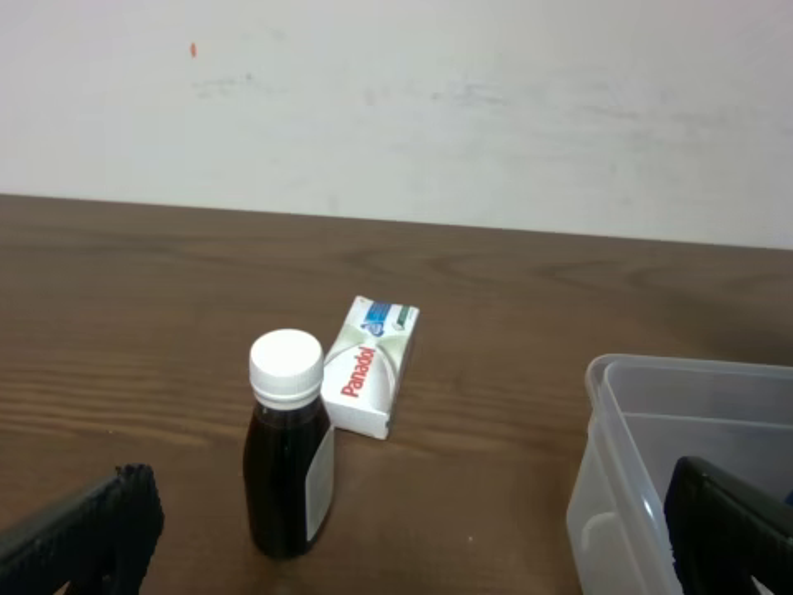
### Does the small box near column 369, row 356 lie closer than 10 centimeters to the tips of the claw? Return a boolean.
false

### If the end effector travels 30 centimeters straight along where it's pointed, does it stop short of the container near column 747, row 415? Return a boolean.
false

### Along the gripper's pointing direction, would the bottle near column 288, row 455 lie beyond a 4.5 centimeters advance? Return a boolean.
true

### Is the fingertip distance to the white cap shorter than 6 centimeters? Return a boolean.
false

### Estimate the left/right move needed to align the gripper with the container near column 747, row 415. Roughly is fine.
Lining my fingers up with the container near column 747, row 415 takes a sideways move of 17 centimeters right.

### The bottle near column 288, row 455, relative to the gripper: left side or right side?
The side of the gripper that the bottle near column 288, row 455 is on is the left.

